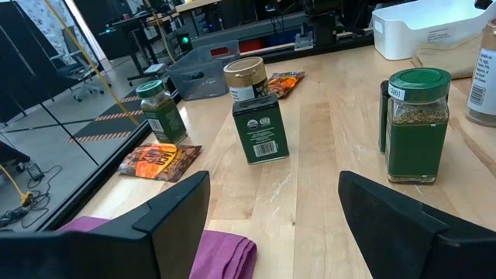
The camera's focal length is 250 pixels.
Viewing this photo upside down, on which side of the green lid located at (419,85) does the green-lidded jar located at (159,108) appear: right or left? Right
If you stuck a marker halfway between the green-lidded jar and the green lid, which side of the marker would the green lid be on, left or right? Right
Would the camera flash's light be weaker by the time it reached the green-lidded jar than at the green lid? Yes
